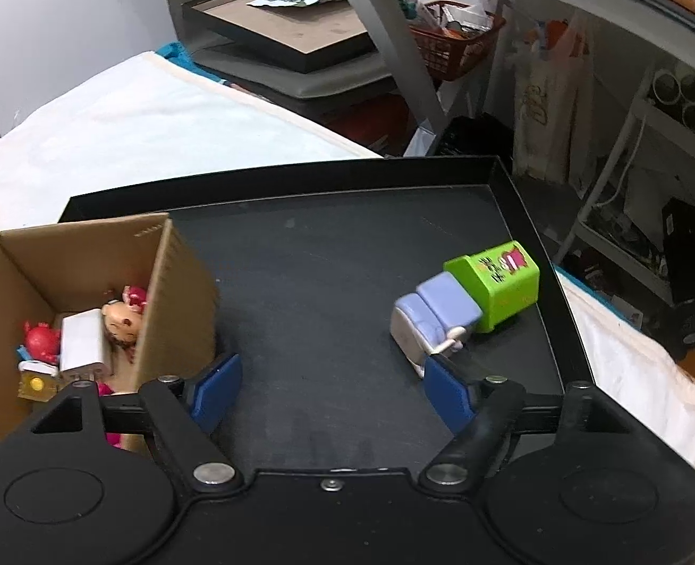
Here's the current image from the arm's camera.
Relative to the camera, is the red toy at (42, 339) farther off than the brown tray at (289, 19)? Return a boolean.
False

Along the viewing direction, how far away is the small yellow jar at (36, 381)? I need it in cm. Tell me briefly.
Close to 20.2 cm.

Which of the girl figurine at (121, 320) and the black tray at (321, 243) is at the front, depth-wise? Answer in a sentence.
It's the girl figurine.

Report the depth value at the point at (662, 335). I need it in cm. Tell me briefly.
Roughly 52.1 cm from the viewpoint.

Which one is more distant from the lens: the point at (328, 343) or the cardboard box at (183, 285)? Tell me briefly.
Probably the point at (328, 343).

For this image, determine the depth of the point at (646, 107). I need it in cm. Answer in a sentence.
It's 37.7 cm away.

